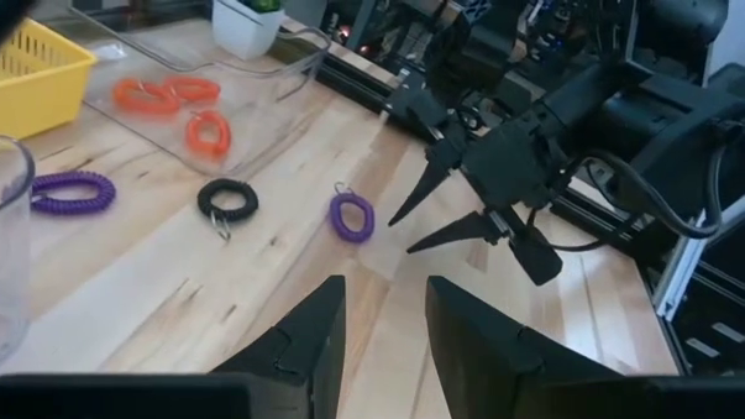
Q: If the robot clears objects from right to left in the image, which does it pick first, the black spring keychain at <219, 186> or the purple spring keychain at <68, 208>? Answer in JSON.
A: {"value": "the black spring keychain"}
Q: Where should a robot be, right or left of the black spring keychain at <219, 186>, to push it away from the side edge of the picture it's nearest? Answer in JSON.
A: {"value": "left"}
